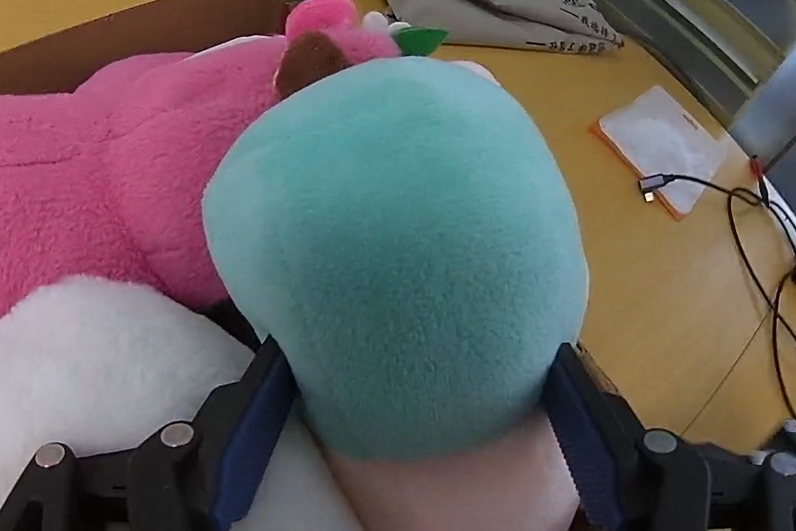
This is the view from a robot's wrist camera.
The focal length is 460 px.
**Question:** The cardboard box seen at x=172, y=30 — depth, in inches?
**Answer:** Along the camera's viewing axis, the cardboard box seen at x=172, y=30 is 9.2 in out.

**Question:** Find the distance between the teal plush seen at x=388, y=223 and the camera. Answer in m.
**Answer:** The camera is separated from the teal plush seen at x=388, y=223 by 0.090 m.

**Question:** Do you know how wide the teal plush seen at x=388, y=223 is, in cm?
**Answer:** The span of the teal plush seen at x=388, y=223 from edge to edge is 7.5 cm.

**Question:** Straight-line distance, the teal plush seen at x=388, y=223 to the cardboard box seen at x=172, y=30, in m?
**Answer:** The teal plush seen at x=388, y=223 and the cardboard box seen at x=172, y=30 sit about 0.232 m from each other.

